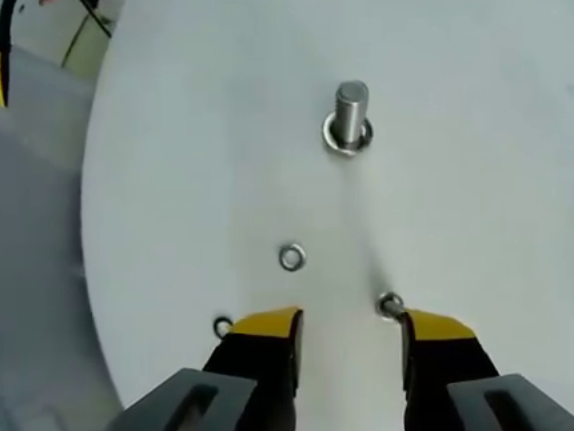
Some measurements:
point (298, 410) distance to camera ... 17.5 centimetres
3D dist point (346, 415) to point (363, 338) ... 6.6 centimetres
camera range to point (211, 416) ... 5.4 centimetres
